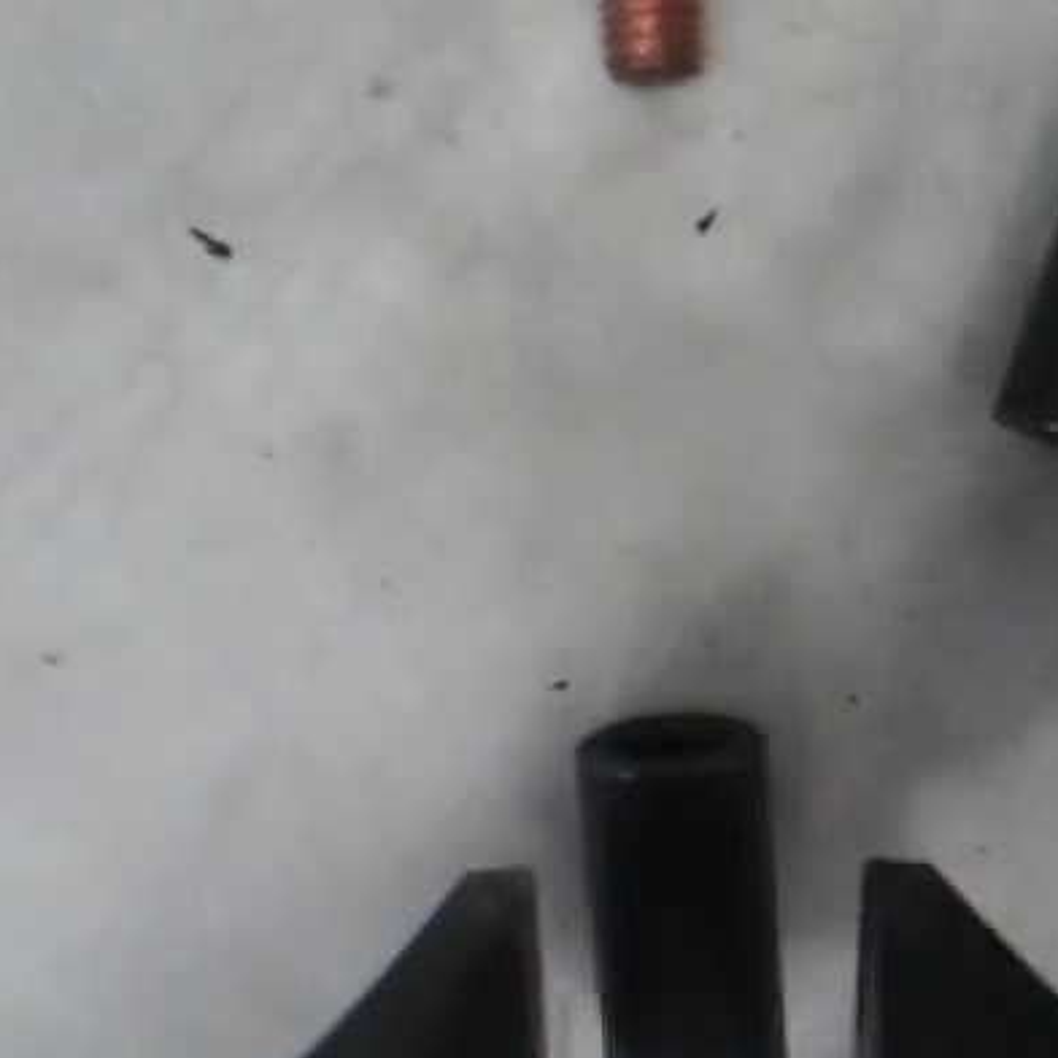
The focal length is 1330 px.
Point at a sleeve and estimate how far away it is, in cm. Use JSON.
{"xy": [684, 921], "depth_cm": 12.2}
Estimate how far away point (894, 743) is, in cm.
13.8
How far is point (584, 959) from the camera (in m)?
0.138
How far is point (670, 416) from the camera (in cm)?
13.0
